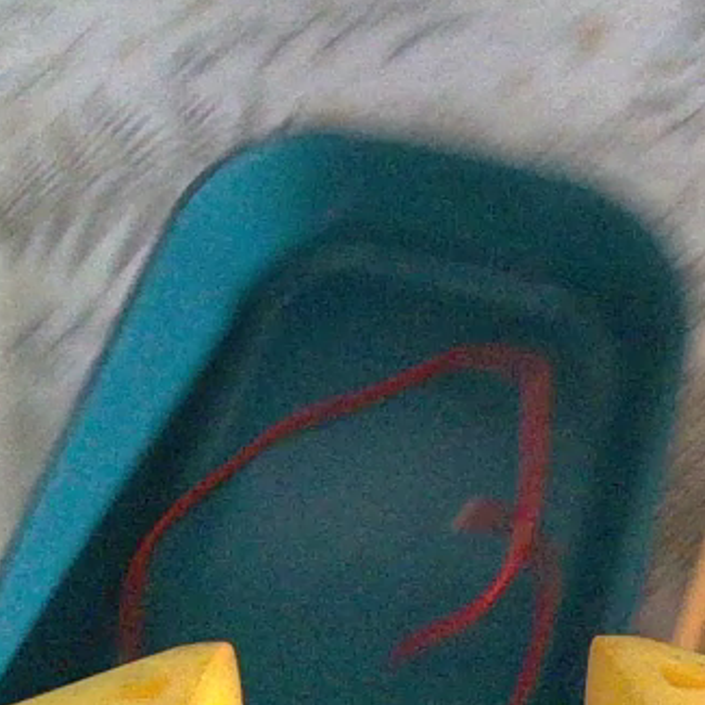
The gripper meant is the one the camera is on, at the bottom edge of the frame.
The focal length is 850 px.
Q: How far must the end effector move forward until its tips are level with the teal tray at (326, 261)? No need to be exact.
A: roughly 0.24 meters
Q: Please report the left/right offset of the teal tray from the gripper. No need to be exact.
A: 0.03 meters to the left
